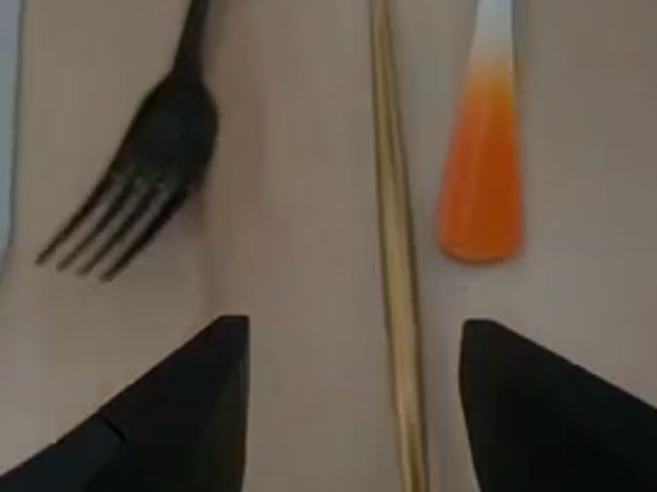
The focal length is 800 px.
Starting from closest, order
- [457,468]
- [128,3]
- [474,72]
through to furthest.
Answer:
1. [457,468]
2. [474,72]
3. [128,3]

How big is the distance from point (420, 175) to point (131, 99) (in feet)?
0.278

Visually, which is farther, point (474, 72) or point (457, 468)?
point (474, 72)

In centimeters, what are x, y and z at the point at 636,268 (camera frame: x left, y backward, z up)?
(-6.9, -18.2, -0.5)

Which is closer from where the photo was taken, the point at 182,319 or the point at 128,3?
the point at 182,319

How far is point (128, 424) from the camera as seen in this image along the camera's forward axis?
72mm

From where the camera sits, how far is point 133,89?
221mm

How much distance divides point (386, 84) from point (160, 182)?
64 mm

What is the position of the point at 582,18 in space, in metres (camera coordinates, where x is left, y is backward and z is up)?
(-0.063, -0.200, 0.057)

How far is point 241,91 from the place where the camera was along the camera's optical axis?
8.42 inches

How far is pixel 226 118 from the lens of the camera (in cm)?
21.3

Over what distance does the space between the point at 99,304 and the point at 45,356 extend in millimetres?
20

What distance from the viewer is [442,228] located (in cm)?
19.1

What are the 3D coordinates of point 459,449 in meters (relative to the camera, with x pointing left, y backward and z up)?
(-0.029, -0.180, -0.045)

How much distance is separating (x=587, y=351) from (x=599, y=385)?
10.0cm

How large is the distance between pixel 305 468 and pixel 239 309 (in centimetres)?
4.2

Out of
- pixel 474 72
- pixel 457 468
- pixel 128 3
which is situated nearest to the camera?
pixel 457 468

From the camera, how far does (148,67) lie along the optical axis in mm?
222

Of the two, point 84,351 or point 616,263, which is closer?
point 616,263

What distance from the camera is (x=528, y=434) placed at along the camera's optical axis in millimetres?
85

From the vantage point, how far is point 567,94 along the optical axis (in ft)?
0.641

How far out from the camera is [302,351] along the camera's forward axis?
0.193m

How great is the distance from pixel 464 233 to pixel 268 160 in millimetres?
55
